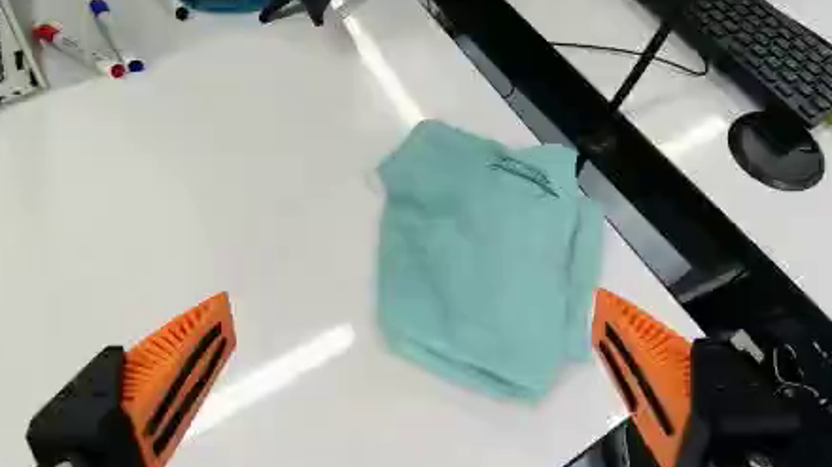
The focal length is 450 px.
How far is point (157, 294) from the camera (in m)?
0.375
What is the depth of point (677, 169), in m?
0.429
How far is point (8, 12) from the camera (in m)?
0.392
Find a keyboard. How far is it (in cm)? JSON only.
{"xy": [776, 57], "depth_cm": 45.7}
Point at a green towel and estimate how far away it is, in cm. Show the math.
Location: (490, 241)
Edges: (473, 386), (495, 143)
Size in pixels = √((495 - 473)² + (386 - 143)²) = 244 px
True size ≈ 20.4 cm
Depth = focal length · true size / size in pixels = 450 · 20.4 / 244 = 37.6 cm
